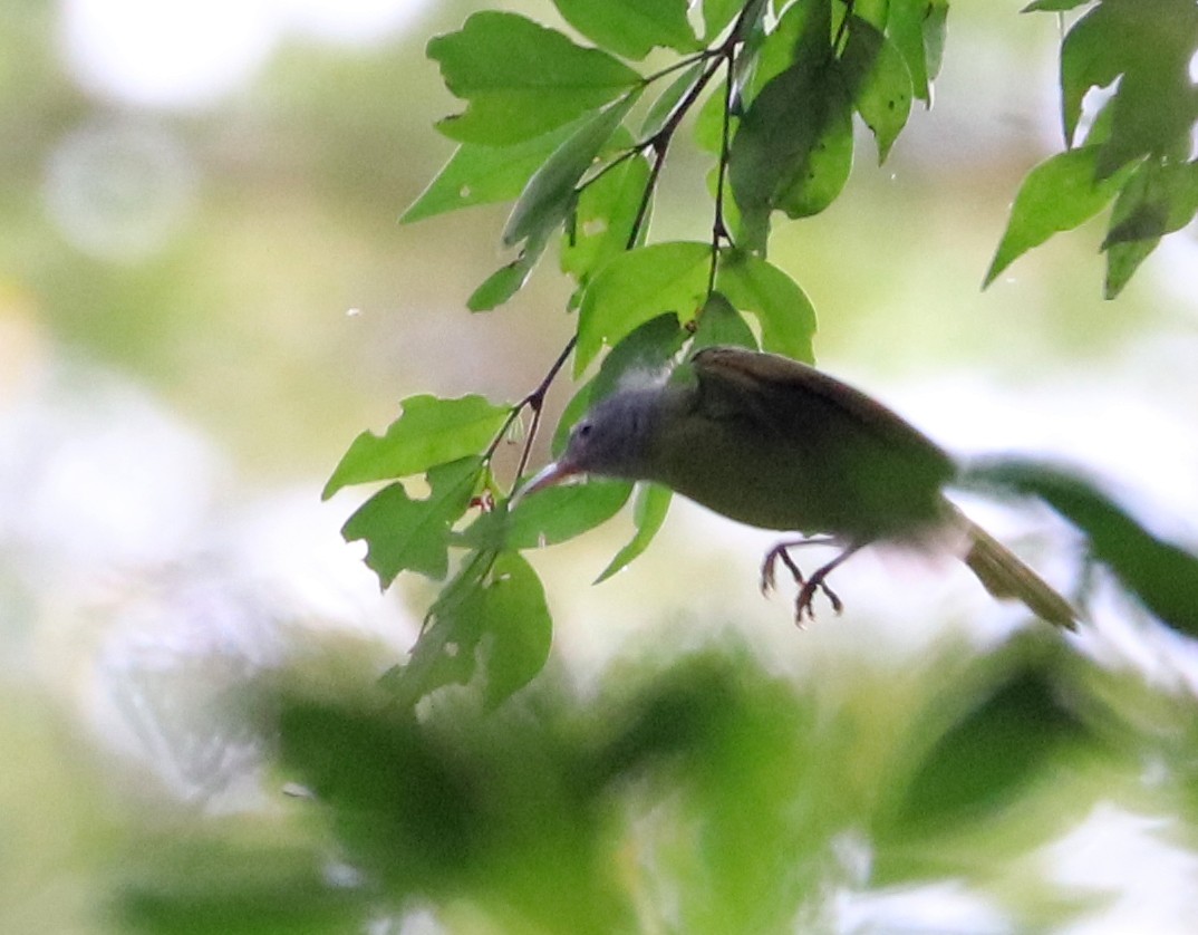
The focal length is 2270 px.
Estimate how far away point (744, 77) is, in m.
0.497
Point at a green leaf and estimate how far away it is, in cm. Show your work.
Position in the image: (521, 78)
Opposite edges: (442, 76), (638, 80)
Size in the image = √((638 - 442)² + (80 - 76)²) = 196 px
True size ≈ 4.2 cm
Distance = focal length × true size / size in the image = 2270 × 4.2 / 196 = 48.6 cm
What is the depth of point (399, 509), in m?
0.500
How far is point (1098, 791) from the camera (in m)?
0.286
